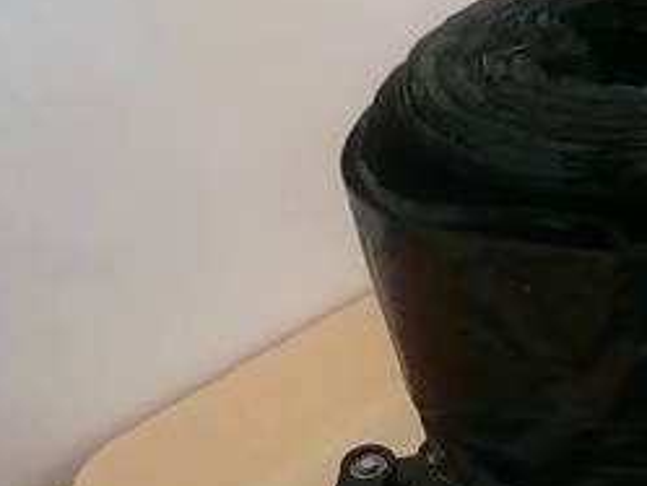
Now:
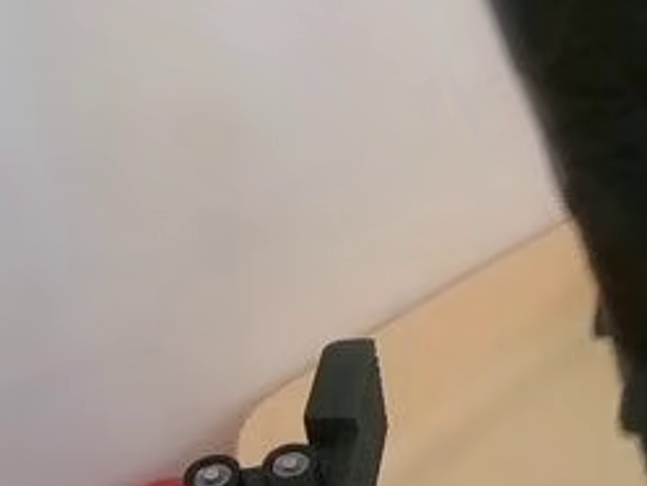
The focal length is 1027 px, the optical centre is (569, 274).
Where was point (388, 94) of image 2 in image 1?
[255, 111]
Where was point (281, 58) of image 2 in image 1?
[121, 72]
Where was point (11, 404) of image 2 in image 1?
out of view
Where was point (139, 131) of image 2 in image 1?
out of view
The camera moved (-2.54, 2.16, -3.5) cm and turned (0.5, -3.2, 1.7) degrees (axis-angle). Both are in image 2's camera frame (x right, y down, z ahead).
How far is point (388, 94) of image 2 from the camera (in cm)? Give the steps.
In image 1: (255, 111)
Lens distortion: small
Without the rotation = (255, 111) rotated by (-0.5, 3.2, -1.7) degrees = (313, 131)
Shift in x = 313 − 388 = -75 px
Pixels from centre = 313 − 569 = -256 px
Depth = (focal length × move right − pixels from centre × move ahead) ÷ shift = (1027 × (-2.54) − (-256) × (-3.5)) ÷ (-75) = (-2608.58 − 896) ÷ (-75) = -3504.58 ÷ (-75) = 46.7 cm
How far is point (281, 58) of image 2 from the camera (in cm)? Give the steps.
In image 1: (121, 72)
Lens distortion: small
Without the rotation = (121, 72) rotated by (-0.5, 3.2, -1.7) degrees = (183, 98)
Shift in x = 183 − 281 = -98 px
Pixels from centre = 183 − 569 = -386 px
Depth = (focal length × move right − pixels from centre × move ahead) ÷ shift = (1027 × (-2.54) − (-386) × (-3.5)) ÷ (-98) = (-2608.58 − 1351) ÷ (-98) = -3959.58 ÷ (-98) = 40.4 cm
